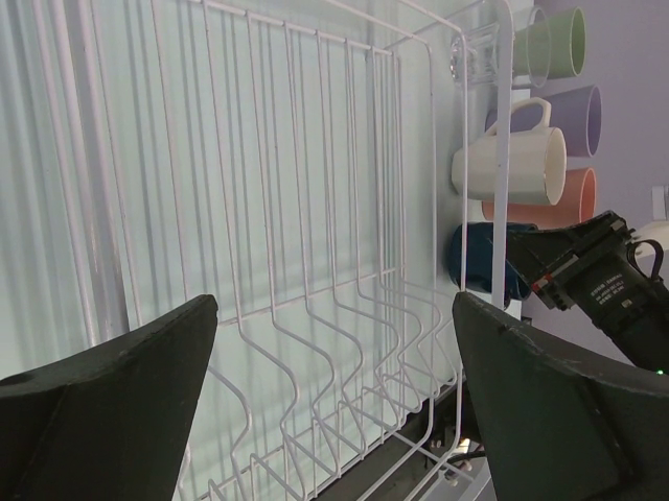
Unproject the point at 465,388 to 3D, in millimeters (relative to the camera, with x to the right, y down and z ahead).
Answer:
(175, 186, 557)

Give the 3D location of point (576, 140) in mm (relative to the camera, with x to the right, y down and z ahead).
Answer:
(287, -136, 487)

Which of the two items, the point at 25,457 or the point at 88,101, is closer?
the point at 25,457

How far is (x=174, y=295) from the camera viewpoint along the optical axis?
0.818 feet

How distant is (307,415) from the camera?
34.9cm

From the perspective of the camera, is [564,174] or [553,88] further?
[553,88]

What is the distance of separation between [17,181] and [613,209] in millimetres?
778

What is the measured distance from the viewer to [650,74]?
0.614m

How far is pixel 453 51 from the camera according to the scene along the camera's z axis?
47.1cm

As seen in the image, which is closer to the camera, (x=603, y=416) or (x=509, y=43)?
(x=603, y=416)

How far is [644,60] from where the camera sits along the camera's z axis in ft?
2.023

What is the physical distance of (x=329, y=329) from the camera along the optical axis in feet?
1.184

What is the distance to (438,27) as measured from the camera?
447mm

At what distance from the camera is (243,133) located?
0.275m

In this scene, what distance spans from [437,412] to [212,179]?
412 millimetres

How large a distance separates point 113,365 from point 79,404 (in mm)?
12

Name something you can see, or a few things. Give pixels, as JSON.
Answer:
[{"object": "cream mug", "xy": [511, 167]}]

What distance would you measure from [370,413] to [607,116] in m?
0.611
